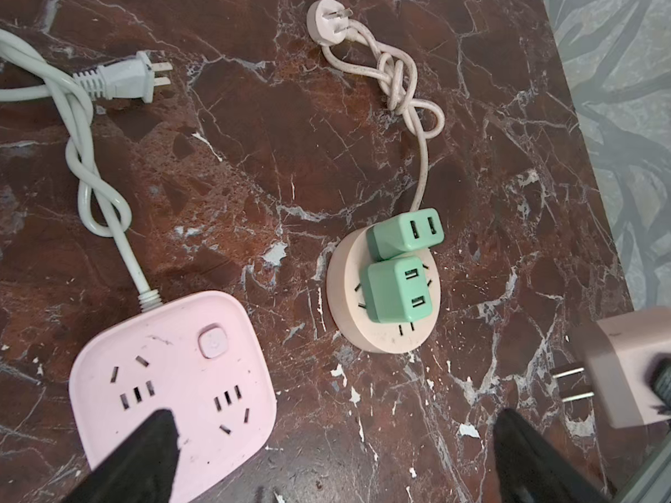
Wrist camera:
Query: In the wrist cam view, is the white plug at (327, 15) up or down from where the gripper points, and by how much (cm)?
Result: 9.0 centimeters up
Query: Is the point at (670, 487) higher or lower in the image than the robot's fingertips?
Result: lower
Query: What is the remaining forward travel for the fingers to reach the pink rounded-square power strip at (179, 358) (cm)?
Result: 9.9 centimeters
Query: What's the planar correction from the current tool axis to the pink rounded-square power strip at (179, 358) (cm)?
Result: 8.9 centimeters to the left and 7.5 centimeters down
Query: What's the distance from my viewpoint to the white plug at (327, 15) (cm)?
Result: 33.0 centimeters
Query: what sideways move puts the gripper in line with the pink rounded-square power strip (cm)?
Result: 8.9 centimeters to the left
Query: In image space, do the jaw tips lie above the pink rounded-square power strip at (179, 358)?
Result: no
